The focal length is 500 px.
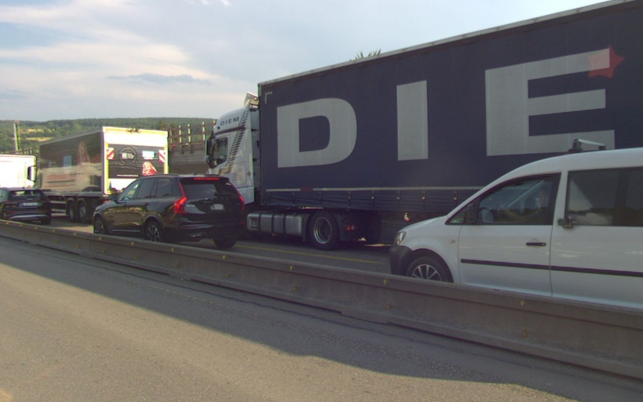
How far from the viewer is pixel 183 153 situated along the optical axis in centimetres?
3098

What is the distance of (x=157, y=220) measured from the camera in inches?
432

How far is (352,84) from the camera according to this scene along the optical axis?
10452mm

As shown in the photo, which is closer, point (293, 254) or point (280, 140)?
point (293, 254)

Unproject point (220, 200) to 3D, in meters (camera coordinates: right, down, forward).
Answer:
(-2.09, -0.01, 10.46)

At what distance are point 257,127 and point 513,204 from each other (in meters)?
9.42

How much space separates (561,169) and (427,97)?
467 centimetres

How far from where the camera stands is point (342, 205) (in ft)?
35.2

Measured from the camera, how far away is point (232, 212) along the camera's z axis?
10622 mm

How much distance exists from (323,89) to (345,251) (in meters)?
3.58

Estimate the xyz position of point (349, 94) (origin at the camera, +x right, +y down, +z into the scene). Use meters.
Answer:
(0.61, -2.22, 10.52)

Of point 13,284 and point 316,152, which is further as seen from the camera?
point 316,152

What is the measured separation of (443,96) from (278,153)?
473 centimetres

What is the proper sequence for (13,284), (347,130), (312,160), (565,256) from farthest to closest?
1. (312,160)
2. (347,130)
3. (13,284)
4. (565,256)

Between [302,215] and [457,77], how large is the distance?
497cm

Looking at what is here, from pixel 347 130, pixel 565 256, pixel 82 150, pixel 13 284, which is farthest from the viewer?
pixel 82 150

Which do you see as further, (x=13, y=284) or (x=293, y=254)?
(x=293, y=254)

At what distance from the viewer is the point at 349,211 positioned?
1082 centimetres

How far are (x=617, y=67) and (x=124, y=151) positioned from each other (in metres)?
17.8

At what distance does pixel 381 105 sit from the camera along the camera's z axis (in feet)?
32.6

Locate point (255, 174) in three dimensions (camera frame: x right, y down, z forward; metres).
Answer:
(-1.71, -0.67, 13.10)

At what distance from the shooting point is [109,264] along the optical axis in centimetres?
1016

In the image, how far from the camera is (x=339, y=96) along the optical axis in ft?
35.2
